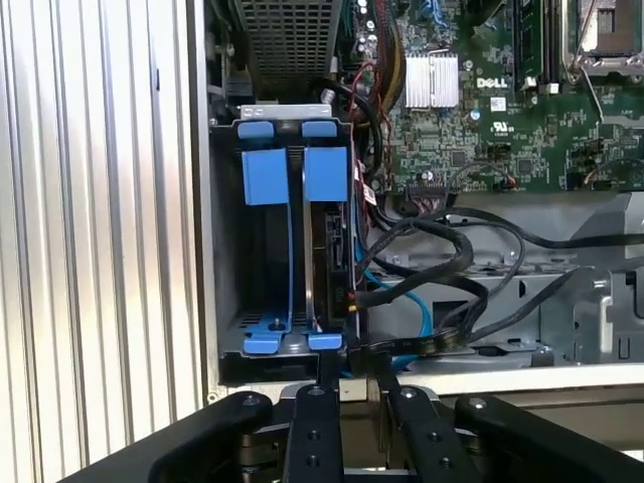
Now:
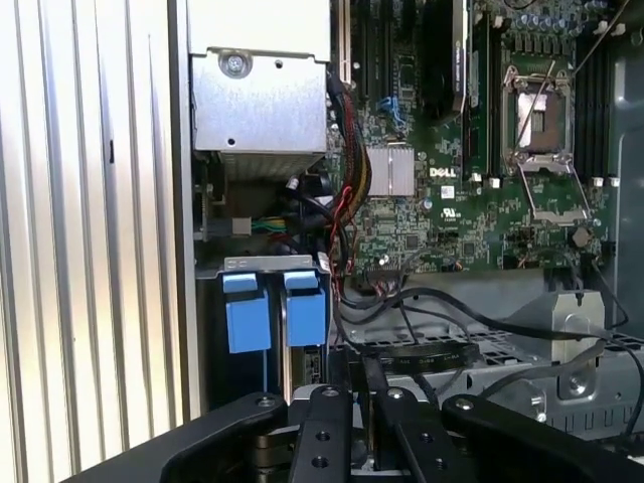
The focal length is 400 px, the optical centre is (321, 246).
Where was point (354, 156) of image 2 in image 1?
[386, 42]
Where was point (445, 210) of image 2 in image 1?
[495, 124]
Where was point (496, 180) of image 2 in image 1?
[555, 85]
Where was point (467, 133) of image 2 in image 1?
[519, 37]
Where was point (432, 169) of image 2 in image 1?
[479, 80]
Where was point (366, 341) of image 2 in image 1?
[409, 266]
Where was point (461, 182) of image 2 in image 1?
[513, 93]
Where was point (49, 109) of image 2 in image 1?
[102, 38]
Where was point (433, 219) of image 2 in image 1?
[481, 134]
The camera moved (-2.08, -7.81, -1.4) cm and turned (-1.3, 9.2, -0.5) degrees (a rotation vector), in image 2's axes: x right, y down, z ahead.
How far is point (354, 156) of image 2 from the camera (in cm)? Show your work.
In image 1: (386, 42)
Lens distortion: small
With the camera's turn undone = (386, 42) rotated by (1.3, -9.2, 0.5) degrees = (323, 34)
Shift in y = 34 - 156 = -122 px
Pixels from centre = 34 - 246 = -212 px
Depth = (focal length * move down - pixels from centre * move ahead) / shift = (400 * (-7.81) - (-212) * (-1.4)) / (-122) = (-3124 - 296.8) / (-122) = -3420.8 / (-122) = 28.0 cm
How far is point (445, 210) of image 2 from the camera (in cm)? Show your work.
In image 1: (495, 124)
Lens distortion: small
With the camera's turn undone = (495, 124) rotated by (1.3, -9.2, 0.5) degrees = (425, 122)
Shift in y = 122 - 210 = -88 px
Pixels from centre = 122 - 246 = -124 px
Depth = (focal length * move down - pixels from centre * move ahead) / shift = (400 * (-7.81) - (-124) * (-1.4)) / (-88) = (-3124 - 173.6) / (-88) = -3297.6 / (-88) = 37.5 cm
